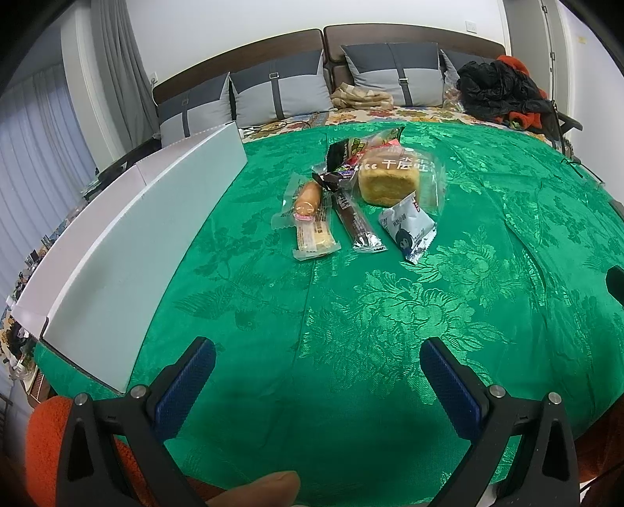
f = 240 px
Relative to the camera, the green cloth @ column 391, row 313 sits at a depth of 173 mm.
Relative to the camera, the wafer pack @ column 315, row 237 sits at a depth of 228 mm.
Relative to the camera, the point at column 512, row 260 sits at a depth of 179 mm.
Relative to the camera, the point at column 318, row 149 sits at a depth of 473 mm.
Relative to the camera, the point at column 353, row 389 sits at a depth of 138 mm.
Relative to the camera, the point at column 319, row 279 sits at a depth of 212 mm.
